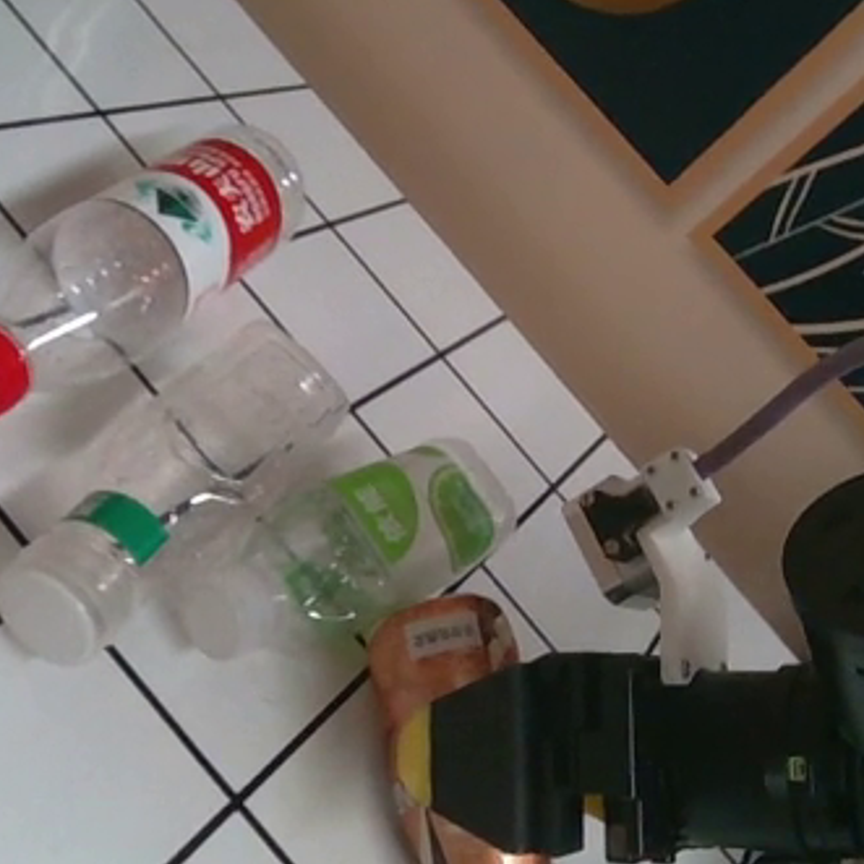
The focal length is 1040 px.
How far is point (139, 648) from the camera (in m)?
0.37
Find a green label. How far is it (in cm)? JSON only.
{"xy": [463, 520], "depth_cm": 43.0}
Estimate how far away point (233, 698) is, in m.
0.39
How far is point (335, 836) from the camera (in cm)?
38.0
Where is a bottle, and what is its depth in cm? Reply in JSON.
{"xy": [110, 277], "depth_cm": 40.2}
